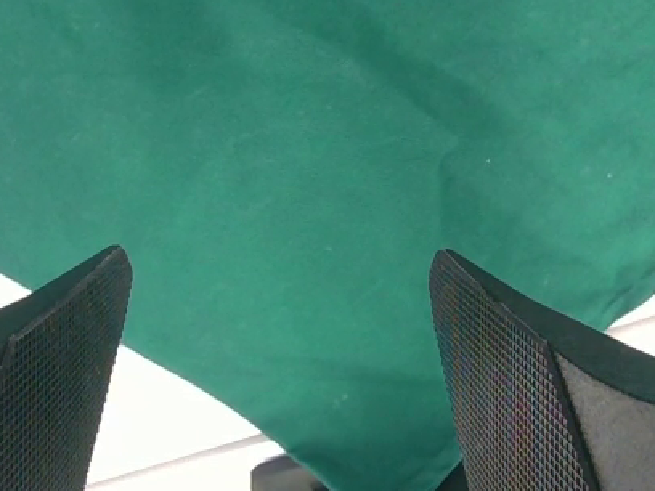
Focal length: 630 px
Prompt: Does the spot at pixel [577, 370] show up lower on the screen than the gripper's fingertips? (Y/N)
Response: Y.

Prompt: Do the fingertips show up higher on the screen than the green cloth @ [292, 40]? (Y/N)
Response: N.

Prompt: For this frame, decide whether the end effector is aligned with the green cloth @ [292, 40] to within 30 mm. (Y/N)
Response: Y.

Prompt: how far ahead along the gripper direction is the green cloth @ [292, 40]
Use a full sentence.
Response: Along the gripper's pointing direction, the green cloth @ [292, 40] lies ahead of the fingertips by 10.0 cm.

